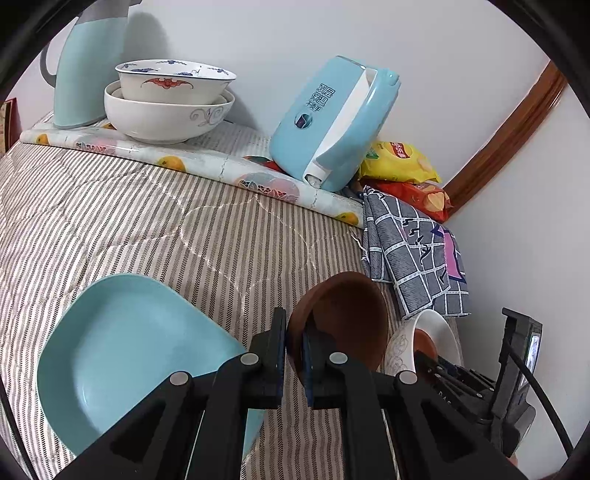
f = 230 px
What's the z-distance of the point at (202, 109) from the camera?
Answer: 20.2 centimeters.
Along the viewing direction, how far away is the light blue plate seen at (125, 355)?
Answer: 11.5 centimeters.
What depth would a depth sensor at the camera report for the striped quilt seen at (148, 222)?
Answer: 19.2 centimeters.
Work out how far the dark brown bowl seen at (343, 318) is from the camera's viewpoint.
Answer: 12.4 centimeters.
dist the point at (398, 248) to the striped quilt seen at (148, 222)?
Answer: 28.9 centimeters.
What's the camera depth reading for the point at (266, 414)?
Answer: 15.2 centimeters.
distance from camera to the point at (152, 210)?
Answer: 20.0 centimeters.
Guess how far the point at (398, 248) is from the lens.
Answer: 26.5 centimeters.
